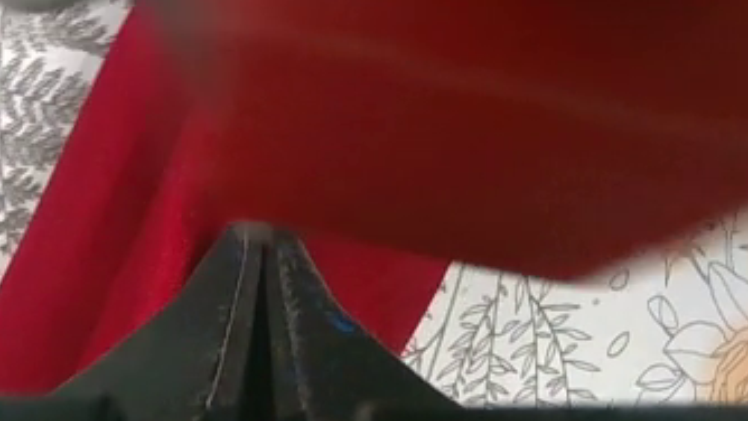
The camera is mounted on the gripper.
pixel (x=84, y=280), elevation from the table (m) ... 0.00
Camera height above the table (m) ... 0.19
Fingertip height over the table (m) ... 0.05
